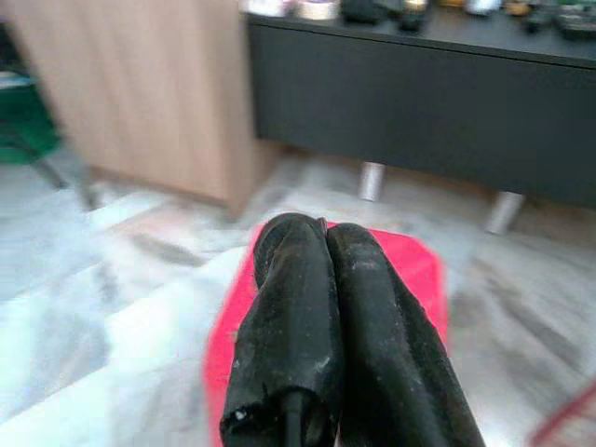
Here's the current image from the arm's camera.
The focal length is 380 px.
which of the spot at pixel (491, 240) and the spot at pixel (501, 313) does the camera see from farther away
Probably the spot at pixel (491, 240).

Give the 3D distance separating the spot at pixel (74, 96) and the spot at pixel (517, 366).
Just about 129.4 cm.

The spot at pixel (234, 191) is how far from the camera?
The depth is 105.9 cm.

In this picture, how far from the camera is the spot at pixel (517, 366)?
Depth: 83.2 cm.

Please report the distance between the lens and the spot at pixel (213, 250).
About 104.9 cm from the camera.

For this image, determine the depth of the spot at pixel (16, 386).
79.0 cm or so.

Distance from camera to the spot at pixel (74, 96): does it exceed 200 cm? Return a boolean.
false

